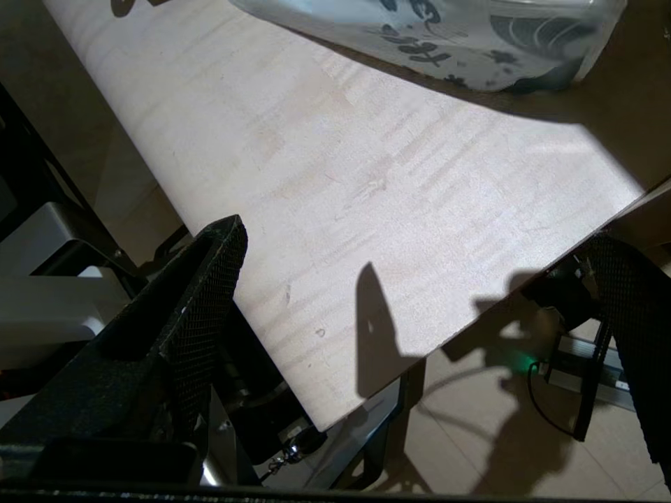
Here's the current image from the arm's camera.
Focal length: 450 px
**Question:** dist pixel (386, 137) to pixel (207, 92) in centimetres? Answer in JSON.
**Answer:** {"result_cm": 12.3}

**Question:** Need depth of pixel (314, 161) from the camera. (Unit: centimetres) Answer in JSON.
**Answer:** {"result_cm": 26.1}

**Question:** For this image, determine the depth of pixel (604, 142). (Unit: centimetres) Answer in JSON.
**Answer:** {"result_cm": 20.5}

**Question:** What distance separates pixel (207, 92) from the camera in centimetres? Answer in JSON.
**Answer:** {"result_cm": 29.3}

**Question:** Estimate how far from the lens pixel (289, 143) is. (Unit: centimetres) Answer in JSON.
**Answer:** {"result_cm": 26.8}

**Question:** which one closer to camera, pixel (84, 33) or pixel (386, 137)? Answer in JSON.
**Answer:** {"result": "pixel (386, 137)"}

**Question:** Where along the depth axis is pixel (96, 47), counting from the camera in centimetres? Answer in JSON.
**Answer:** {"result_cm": 33.2}

